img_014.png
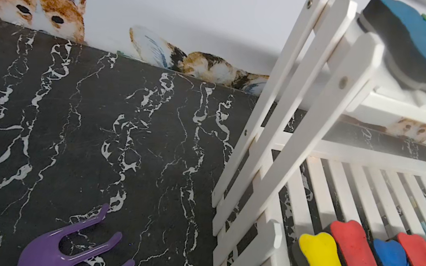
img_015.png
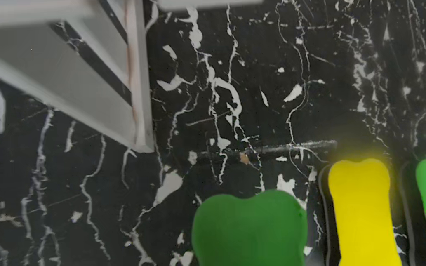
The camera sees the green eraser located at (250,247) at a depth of 85 mm.
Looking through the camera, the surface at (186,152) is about 179 mm away.
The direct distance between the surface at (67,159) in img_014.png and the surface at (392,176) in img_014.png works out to 413 mm.
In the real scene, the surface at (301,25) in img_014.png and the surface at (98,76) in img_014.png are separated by 370 mm, point to point.
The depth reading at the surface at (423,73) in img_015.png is 177 mm.
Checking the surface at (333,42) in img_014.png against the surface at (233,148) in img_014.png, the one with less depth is the surface at (333,42) in img_014.png.
